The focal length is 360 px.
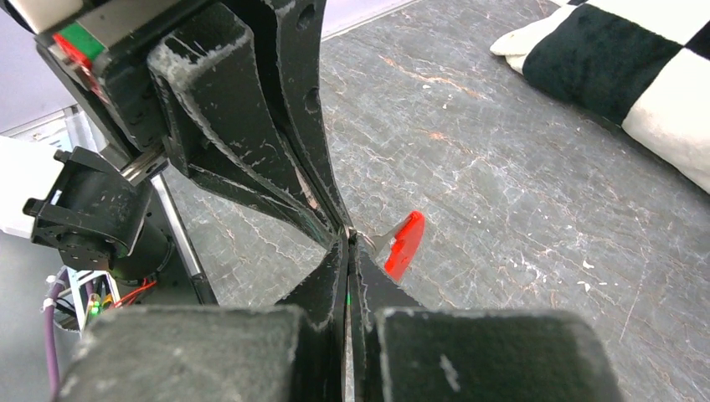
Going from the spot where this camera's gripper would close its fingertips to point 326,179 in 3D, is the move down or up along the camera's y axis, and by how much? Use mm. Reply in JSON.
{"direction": "up", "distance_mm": 26}

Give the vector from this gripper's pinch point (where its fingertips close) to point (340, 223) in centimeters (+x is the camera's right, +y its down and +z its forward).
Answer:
(-0.4, -0.7, 1.2)

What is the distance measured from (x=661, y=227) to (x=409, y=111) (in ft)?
1.07

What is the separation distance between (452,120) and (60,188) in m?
0.44

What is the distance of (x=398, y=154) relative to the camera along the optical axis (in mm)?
470

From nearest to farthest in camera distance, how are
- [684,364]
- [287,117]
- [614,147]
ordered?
[287,117] < [684,364] < [614,147]

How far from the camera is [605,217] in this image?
0.41 meters

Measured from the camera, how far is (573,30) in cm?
42.7

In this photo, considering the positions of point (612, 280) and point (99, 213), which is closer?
point (99, 213)

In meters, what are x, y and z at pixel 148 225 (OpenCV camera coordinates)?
(-0.209, 0.024, 0.367)

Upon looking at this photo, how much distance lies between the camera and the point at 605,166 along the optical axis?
1.467ft

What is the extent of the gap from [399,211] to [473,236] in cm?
8.7

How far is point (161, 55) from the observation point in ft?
0.24

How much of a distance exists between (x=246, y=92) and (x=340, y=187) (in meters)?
0.35

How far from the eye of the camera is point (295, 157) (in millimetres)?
131

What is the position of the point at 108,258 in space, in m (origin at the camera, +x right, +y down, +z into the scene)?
(-0.204, 0.047, 0.299)

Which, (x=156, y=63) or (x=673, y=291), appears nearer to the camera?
(x=156, y=63)

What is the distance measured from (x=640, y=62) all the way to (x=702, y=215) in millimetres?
191

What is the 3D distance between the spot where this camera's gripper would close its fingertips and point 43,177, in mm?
262

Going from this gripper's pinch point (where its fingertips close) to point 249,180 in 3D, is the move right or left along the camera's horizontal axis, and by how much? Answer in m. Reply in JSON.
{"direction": "left", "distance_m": 0.041}

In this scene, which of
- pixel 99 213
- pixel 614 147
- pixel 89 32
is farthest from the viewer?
pixel 614 147

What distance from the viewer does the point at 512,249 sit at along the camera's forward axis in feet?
1.29

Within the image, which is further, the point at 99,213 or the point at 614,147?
the point at 614,147

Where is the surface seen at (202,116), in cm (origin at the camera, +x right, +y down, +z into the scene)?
(-3.6, -2.1, 8.7)

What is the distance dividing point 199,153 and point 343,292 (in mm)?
87

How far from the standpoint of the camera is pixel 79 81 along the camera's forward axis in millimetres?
82

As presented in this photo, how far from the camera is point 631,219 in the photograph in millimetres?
408
